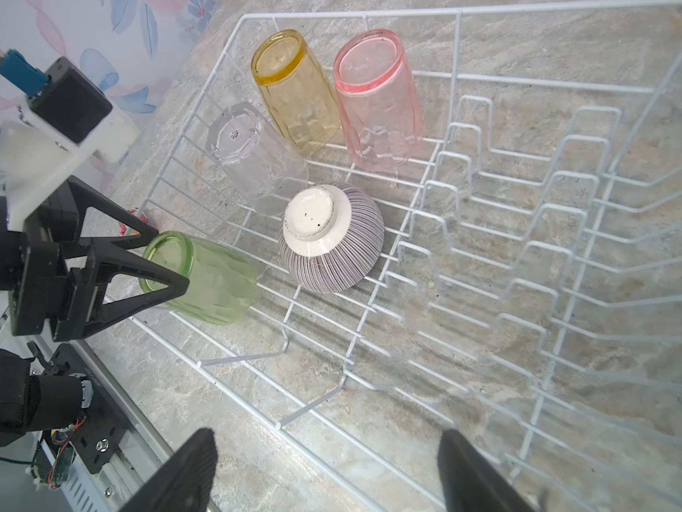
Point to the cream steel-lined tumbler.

not visible

